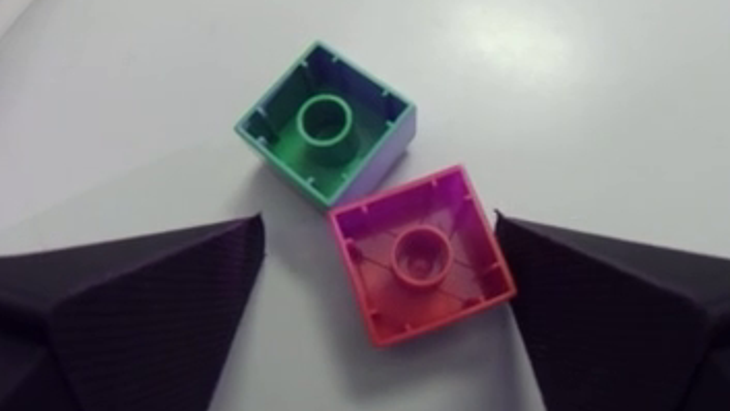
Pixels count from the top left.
From this vantage point, how far off is the surface at <489, 122> (cm)? Answer in JSON. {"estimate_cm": 12.8}
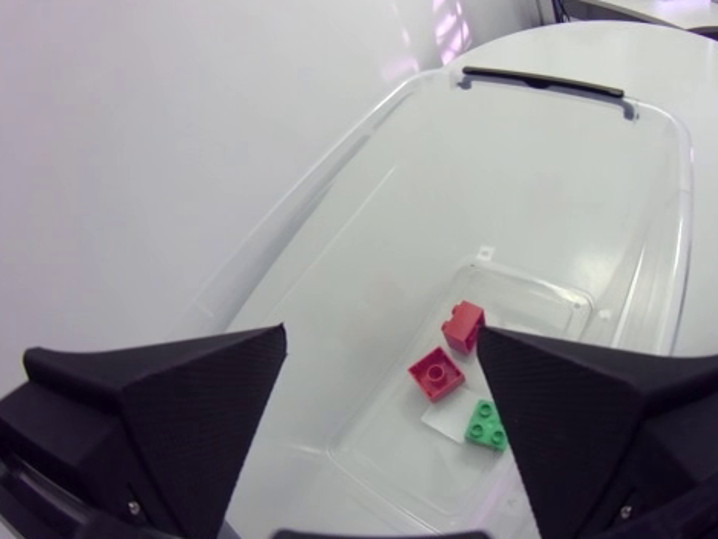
From this vantage point, how far off is the surface at <645, 176> (cm)? Answer in JSON. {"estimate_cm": 28.5}
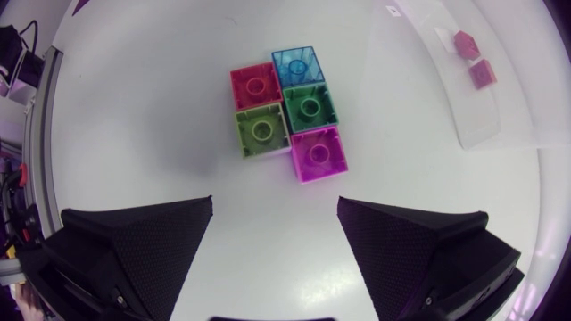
From this vantage point, how far off is the surface at <112, 161> (cm)? Answer in JSON. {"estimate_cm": 14.9}
